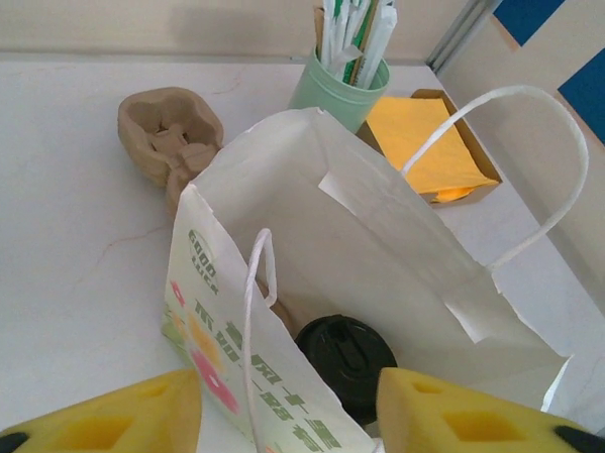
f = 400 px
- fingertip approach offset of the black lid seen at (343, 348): 17.2 centimeters.
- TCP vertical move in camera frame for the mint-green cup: Up.
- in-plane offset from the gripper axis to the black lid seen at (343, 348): 4.5 centimeters right and 13.6 centimeters down.
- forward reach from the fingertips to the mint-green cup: 44.3 centimeters.
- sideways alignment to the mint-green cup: 3.9 centimeters right.
